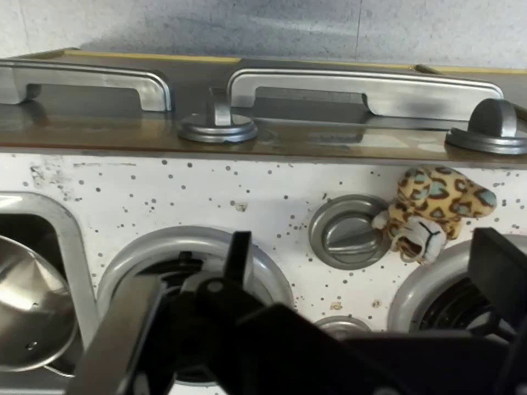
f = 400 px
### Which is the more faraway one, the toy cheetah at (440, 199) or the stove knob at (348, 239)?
the stove knob

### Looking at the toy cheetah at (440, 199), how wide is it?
5.4 cm

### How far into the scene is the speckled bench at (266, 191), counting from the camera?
24.4 cm

